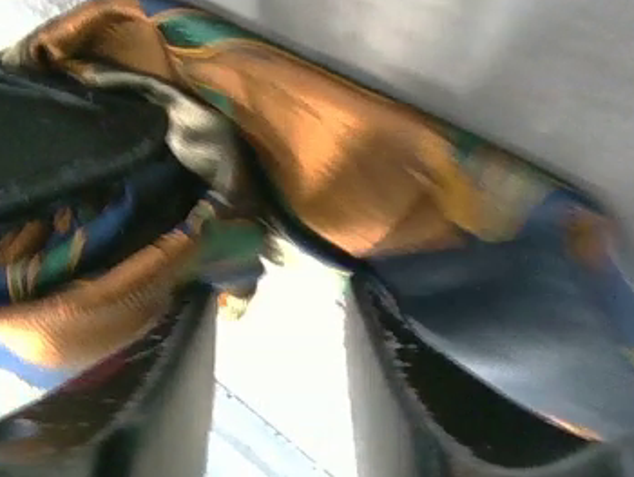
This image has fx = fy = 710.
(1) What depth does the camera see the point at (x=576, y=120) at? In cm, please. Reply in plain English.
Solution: The point at (x=576, y=120) has a depth from the camera of 8.4 cm.
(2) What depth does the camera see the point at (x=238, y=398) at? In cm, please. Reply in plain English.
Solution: The point at (x=238, y=398) has a depth from the camera of 35.4 cm.
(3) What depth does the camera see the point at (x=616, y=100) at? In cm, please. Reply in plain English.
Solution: The point at (x=616, y=100) has a depth from the camera of 7.8 cm.
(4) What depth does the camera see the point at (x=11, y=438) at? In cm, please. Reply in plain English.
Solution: The point at (x=11, y=438) has a depth from the camera of 7.1 cm.
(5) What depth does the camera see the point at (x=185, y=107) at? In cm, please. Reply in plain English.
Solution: The point at (x=185, y=107) has a depth from the camera of 12.6 cm.
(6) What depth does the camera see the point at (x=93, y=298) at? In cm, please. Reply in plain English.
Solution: The point at (x=93, y=298) has a depth from the camera of 11.6 cm.
